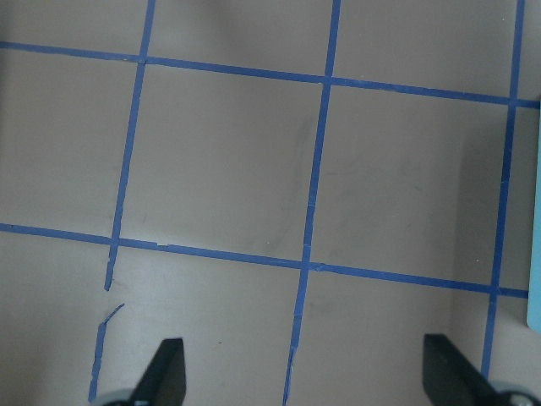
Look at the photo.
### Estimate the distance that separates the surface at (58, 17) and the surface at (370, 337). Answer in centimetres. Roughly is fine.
Around 58 cm, point to point.

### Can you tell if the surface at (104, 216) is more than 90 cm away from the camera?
no

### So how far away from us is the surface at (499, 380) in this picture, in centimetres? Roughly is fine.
Somewhere near 48 cm.

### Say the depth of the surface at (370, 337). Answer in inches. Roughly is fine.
It's roughly 19 in from the lens.

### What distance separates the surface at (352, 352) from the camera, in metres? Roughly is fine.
0.49 m or so.

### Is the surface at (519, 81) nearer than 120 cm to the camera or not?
yes

